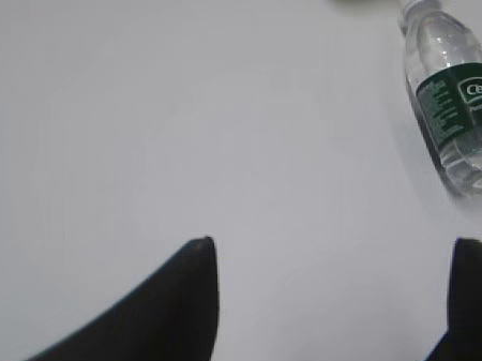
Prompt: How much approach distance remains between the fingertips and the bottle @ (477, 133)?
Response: Looks like 0.219 m.

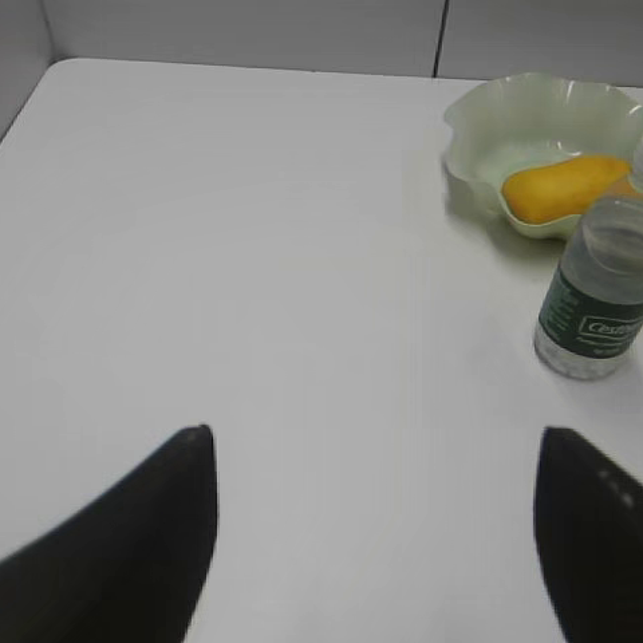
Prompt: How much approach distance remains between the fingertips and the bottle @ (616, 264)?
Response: Looks like 0.249 m.

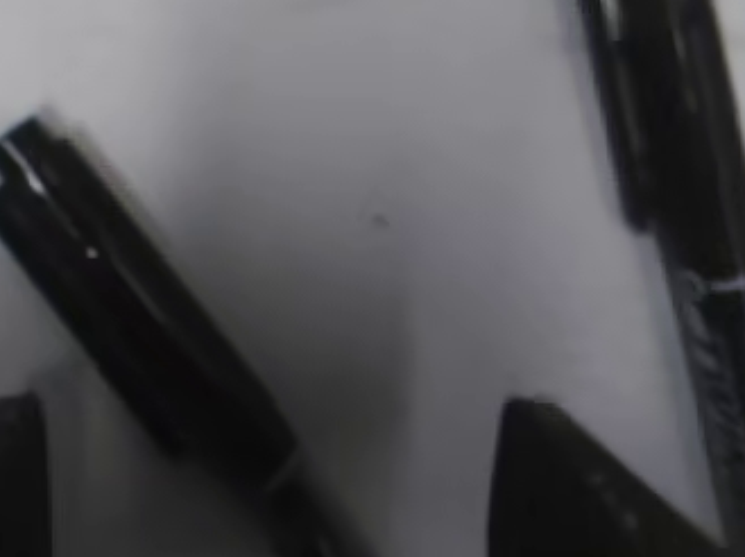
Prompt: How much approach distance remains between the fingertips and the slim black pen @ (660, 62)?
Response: Looks like 0.027 m.

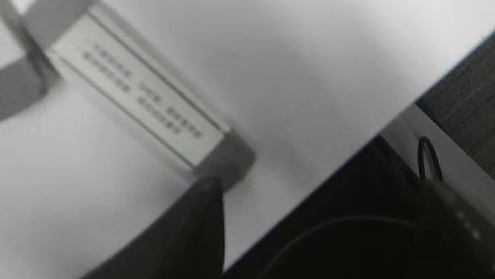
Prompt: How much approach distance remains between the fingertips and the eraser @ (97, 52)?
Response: Looks like 0.020 m.

